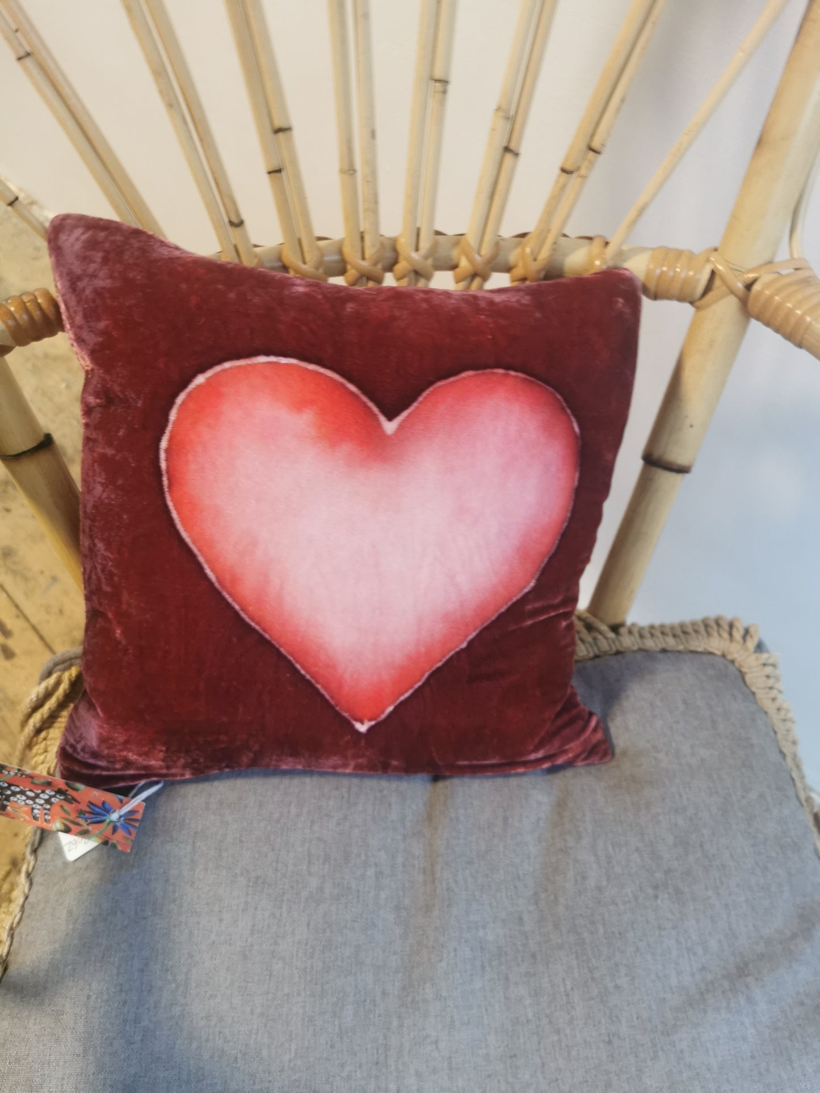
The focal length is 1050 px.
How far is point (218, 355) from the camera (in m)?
0.726
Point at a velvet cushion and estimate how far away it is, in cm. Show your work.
Position in the image: (333, 513)
Endpoints: (84, 478), (592, 548)
Size in the image = √((592 - 84)² + (548 - 478)²) = 513 px
Physical size ≈ 37.0 cm
Distance = focal length · physical size / size in the image = 1050 · 37.0 / 513 = 75.7 cm
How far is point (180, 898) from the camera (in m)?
0.780
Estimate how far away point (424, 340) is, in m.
0.741
